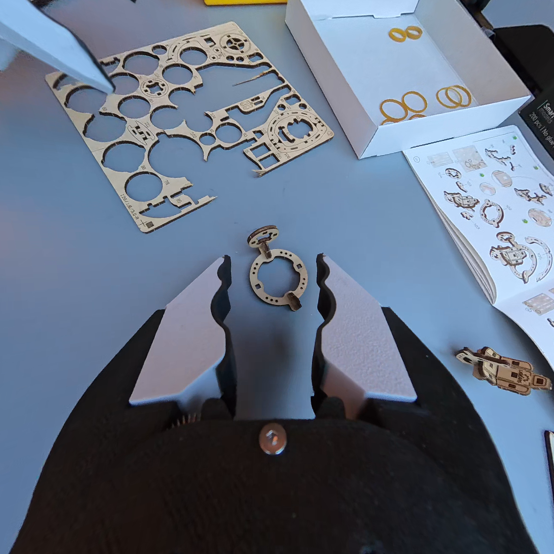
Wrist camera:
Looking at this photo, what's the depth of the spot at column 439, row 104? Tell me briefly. Close to 9.5 inches.
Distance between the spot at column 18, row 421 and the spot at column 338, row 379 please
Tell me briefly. Looks like 6.9 inches.
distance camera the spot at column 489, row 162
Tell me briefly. About 8.9 inches.
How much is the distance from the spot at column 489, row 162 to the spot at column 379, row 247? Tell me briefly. Around 6.2 inches.
